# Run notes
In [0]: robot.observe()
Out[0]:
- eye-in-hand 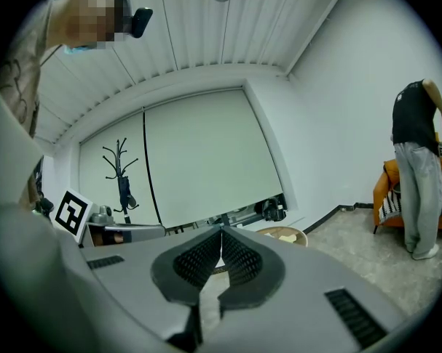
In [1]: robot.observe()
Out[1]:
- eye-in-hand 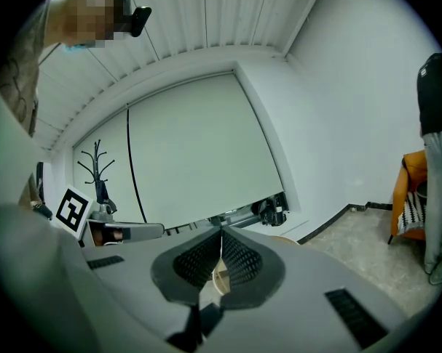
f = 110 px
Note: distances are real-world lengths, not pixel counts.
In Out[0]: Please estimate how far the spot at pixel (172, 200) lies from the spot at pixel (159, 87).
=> I get 1.70 metres.
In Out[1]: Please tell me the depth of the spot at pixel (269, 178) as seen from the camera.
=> Looks like 1.22 metres.
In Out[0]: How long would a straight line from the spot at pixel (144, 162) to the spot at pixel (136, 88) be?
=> Best guess: 1.19 metres.
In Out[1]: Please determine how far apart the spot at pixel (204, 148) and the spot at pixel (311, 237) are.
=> My estimate is 1.66 metres.
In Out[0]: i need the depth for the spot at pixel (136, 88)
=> 1.17 metres or so.
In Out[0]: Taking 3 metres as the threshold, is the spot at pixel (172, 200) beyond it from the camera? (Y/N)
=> N
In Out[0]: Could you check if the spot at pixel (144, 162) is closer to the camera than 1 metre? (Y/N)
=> N
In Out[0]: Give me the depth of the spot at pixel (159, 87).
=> I'd estimate 1.29 metres.
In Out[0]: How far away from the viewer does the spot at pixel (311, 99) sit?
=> The spot at pixel (311, 99) sits about 1.34 metres away.
